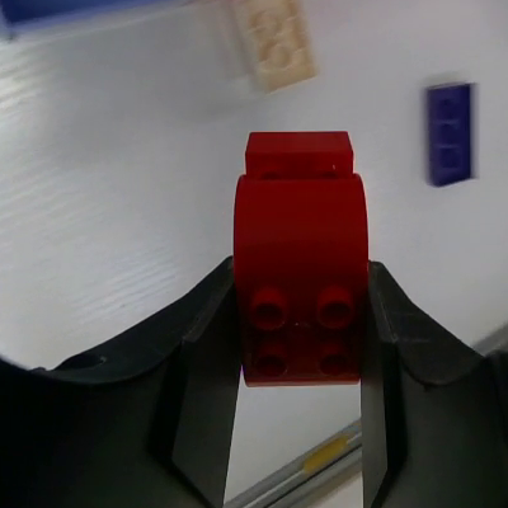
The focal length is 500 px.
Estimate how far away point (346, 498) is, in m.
0.376
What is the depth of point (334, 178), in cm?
14.2
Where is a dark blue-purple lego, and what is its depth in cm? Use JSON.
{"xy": [448, 103], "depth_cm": 31.5}
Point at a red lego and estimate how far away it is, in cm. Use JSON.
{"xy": [301, 225], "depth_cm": 12.1}
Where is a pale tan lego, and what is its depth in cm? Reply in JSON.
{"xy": [271, 18], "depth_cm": 24.4}
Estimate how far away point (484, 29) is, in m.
0.324
